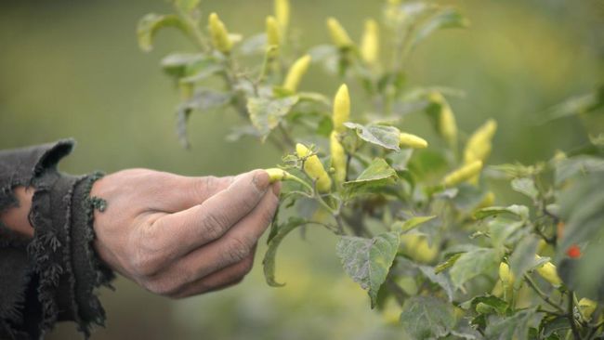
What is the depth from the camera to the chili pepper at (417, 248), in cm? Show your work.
Edge pixels: (401, 237), (435, 257)
Actual span parallel to the image plane ~ 3.5 cm
Span in the image = sqrt((435 - 401)**2 + (257 - 237)**2) = 39 px
Focal length ~ 1960 px
Depth = focal length * actual span / span in the image = 1960 * 3.5 / 39 = 175.9 cm
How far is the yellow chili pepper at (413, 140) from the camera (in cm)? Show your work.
Edge pixels: (399, 139), (428, 143)
Actual span parallel to the image plane ~ 2.3 cm
Span in the image = sqrt((428 - 399)**2 + (143 - 139)**2) = 29 px
Depth = focal length * actual span / span in the image = 1960 * 2.3 / 29 = 155.4 cm
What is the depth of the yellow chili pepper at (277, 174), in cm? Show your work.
Edge pixels: (266, 173), (287, 174)
Actual span parallel to the image plane ~ 1.7 cm
Span in the image = sqrt((287 - 266)**2 + (174 - 173)**2) = 21 px
Depth = focal length * actual span / span in the image = 1960 * 1.7 / 21 = 158.7 cm
